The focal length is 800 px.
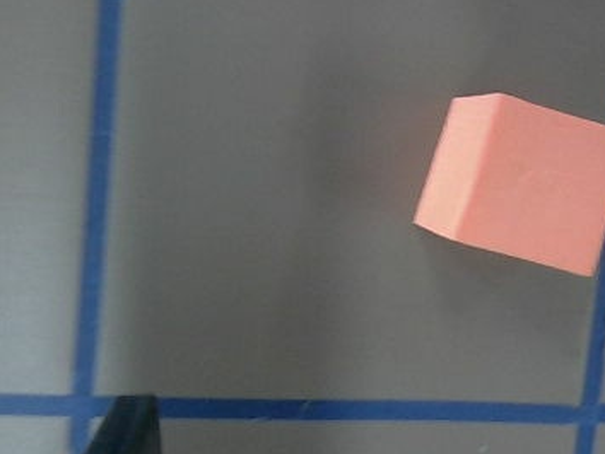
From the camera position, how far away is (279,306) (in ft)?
1.207

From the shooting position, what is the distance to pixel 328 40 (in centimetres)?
35.5

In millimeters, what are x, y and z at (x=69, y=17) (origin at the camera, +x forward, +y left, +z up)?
(344, 99, 89)

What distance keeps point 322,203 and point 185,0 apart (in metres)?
0.107

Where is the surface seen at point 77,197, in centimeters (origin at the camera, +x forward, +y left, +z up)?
(35.4, 9.8, 1.3)

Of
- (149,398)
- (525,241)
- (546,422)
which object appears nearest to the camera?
(149,398)

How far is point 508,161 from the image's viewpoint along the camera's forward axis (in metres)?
0.307

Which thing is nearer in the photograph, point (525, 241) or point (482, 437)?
point (525, 241)

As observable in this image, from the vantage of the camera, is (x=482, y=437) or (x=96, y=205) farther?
(x=482, y=437)

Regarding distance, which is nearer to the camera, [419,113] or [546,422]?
[419,113]

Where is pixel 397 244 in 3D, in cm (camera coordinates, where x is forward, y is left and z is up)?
(36.9, -4.4, -0.8)

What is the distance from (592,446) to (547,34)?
0.663 ft

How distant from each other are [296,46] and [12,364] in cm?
18.9

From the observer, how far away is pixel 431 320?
37.5 cm

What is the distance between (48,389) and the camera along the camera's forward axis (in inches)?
14.30

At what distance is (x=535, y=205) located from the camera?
31.0 cm

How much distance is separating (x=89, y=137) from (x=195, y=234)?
0.204ft

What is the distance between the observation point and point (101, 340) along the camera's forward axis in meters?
0.363

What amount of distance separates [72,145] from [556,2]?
0.227m

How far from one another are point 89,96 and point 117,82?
0.043 feet

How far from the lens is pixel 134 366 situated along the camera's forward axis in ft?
1.198

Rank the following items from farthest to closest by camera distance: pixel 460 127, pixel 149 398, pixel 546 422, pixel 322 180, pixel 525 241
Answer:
pixel 546 422 → pixel 322 180 → pixel 460 127 → pixel 525 241 → pixel 149 398

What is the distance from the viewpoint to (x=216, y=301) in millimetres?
365
